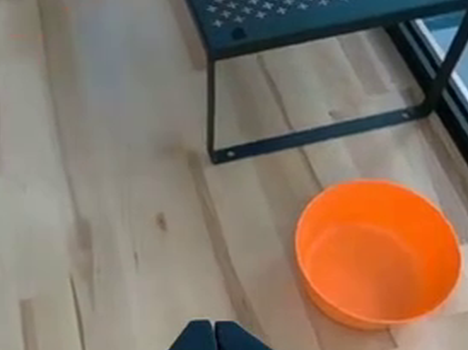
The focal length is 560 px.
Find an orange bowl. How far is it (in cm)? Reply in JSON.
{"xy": [376, 243], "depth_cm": 45.4}
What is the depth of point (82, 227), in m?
0.480
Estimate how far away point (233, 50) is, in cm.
39.1
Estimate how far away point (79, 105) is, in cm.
54.7
